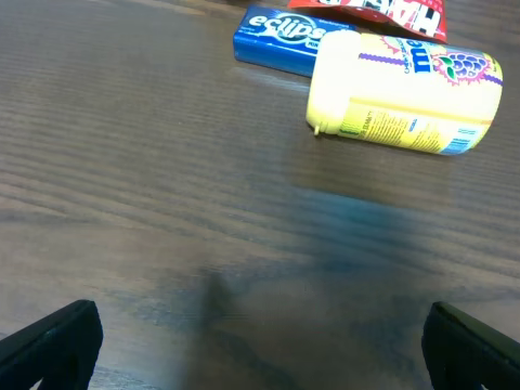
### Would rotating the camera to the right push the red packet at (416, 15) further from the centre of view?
no

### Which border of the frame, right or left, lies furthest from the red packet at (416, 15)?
left

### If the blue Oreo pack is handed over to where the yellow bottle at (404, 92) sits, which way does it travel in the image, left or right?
right

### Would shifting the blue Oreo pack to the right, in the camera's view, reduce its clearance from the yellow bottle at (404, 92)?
yes

